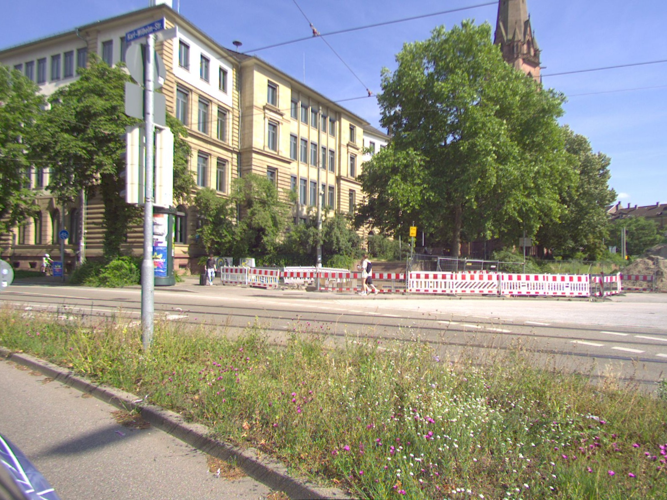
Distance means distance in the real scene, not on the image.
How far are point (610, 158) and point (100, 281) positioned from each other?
145ft

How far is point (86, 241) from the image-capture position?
3332cm

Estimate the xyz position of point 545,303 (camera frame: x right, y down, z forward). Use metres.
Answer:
(8.93, 2.17, 17.39)

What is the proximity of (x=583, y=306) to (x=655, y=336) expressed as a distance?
794cm

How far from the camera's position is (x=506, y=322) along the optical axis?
33.7 feet

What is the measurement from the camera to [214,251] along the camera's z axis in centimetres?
3316

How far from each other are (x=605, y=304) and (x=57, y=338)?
18.1 m

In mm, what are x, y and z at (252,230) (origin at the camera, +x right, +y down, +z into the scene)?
(-6310, -1490, 32329)

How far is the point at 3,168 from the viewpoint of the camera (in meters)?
30.4

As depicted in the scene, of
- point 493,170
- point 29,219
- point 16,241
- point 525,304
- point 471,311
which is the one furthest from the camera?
point 29,219

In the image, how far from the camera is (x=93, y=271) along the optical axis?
24410mm

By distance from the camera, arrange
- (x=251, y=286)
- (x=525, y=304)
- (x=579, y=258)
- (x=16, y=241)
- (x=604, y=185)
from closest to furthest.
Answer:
(x=525, y=304) → (x=251, y=286) → (x=16, y=241) → (x=604, y=185) → (x=579, y=258)

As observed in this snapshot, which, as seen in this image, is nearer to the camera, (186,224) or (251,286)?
(251,286)

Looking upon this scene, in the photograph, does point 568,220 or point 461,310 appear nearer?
point 461,310

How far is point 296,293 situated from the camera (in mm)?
20148

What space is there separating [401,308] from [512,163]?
22964 millimetres

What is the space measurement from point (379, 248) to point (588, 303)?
36.6 meters

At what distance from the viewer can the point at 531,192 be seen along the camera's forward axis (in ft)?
106

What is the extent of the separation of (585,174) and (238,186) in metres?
35.0

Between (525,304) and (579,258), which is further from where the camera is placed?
(579,258)

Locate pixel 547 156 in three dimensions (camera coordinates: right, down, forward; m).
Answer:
(16.94, -7.19, 32.65)

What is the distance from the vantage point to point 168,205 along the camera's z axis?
613 centimetres

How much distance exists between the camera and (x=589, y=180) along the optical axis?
132ft
